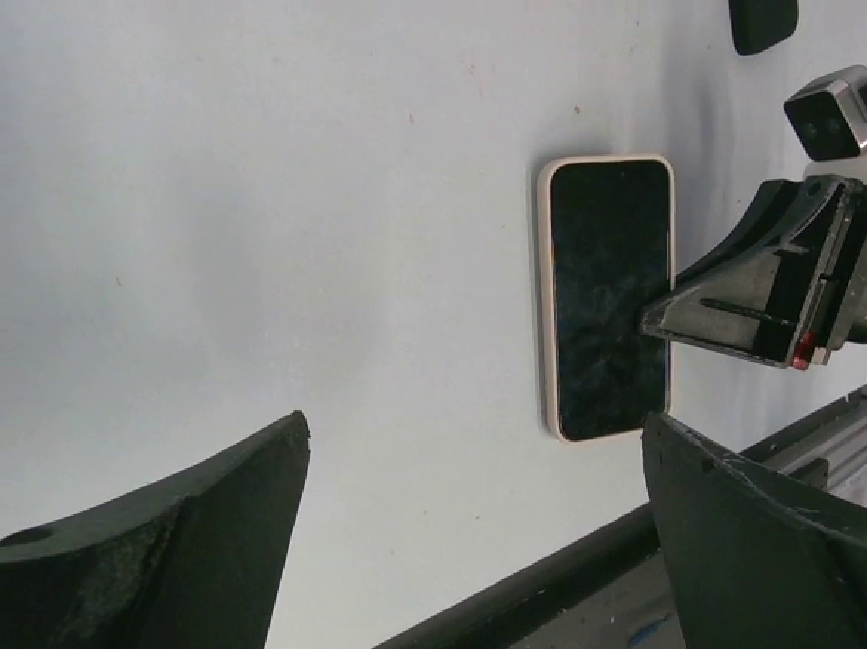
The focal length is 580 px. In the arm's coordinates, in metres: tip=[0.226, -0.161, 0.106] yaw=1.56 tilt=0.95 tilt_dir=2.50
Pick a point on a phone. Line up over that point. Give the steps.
Phone: at (603, 206)
Spot straight below the gripper: (310, 374)
Gap right in the picture ≈ 0.156 m
Gap up in the picture ≈ 0.072 m
Picture right, in the arm's axes = (cos(yaw), sin(yaw)) = (cos(1.56), sin(1.56)) = (0.011, 1.000)
Picture up, in the arm's axes = (-sin(yaw), cos(yaw)) = (-1.000, 0.011)
Move = gap right × picture right + gap up × picture up = 0.156 × (0.011, 1.000) + 0.072 × (-1.000, 0.011) = (-0.070, 0.157) m
Target = tip + move = (0.226, -0.161) + (-0.070, 0.157) = (0.156, -0.004) m
Distance to move = √((-0.070)² + 0.157²) = 0.172 m
Lined up before moving (within 0.02 m)? 0.172 ≥ 0.02, so no
